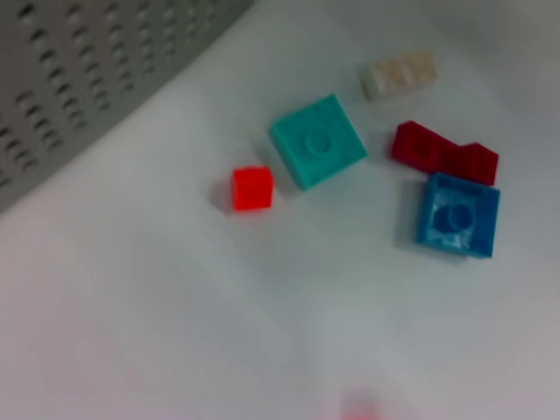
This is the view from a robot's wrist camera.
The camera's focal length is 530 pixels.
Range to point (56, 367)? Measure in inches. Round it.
roughly 8 in
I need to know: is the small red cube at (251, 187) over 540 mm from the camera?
no
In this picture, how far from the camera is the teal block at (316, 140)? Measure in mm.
roughly 230 mm
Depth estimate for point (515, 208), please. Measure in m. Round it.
roughly 0.26 m
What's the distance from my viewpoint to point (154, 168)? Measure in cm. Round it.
roughly 22 cm
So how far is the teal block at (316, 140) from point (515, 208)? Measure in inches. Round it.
roughly 4 in
